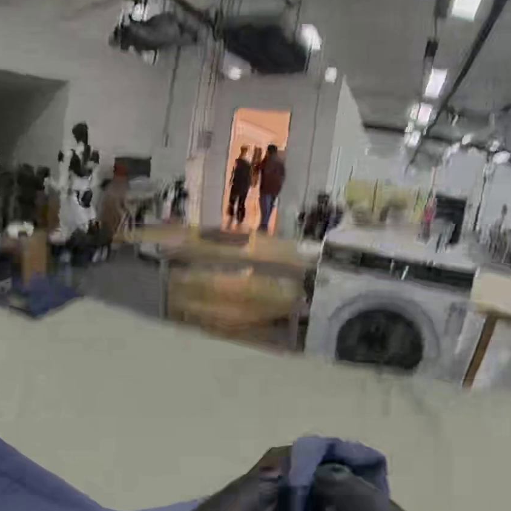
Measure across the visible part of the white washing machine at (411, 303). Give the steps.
True size ≈ 59.7 cm
Edge pixels: (315, 286), (472, 315)
Apparent size = √((472 - 315)² + (315 - 286)²) = 160 px
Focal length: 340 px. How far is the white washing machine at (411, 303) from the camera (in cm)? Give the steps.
Depth = focal length · true size / apparent size = 340 · 59.7 / 160 = 126.9 cm
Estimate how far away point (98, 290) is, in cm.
270.6
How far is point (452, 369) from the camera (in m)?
1.25
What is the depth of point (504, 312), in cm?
108.5
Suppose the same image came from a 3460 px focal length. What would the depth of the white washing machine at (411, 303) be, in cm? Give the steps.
Depth = focal length · true size / apparent size = 3460 · 59.7 / 160 = 1291.0 cm
